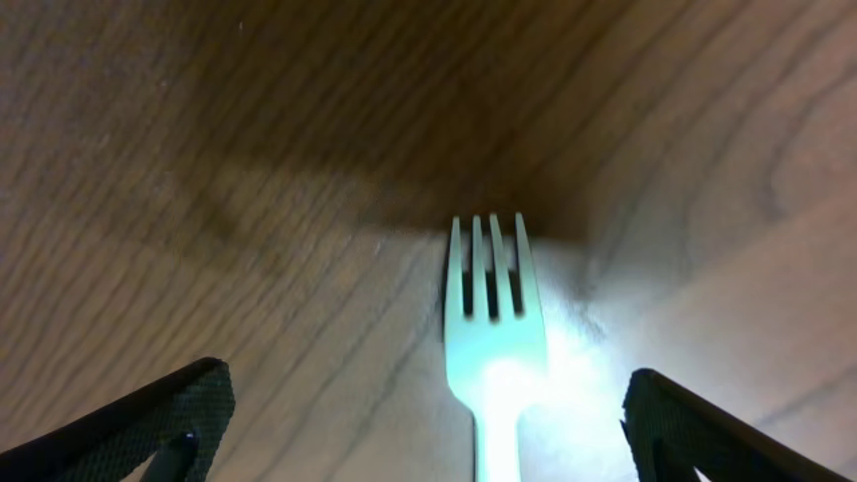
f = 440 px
gap fingertips the white fork ... 0.9 inches.
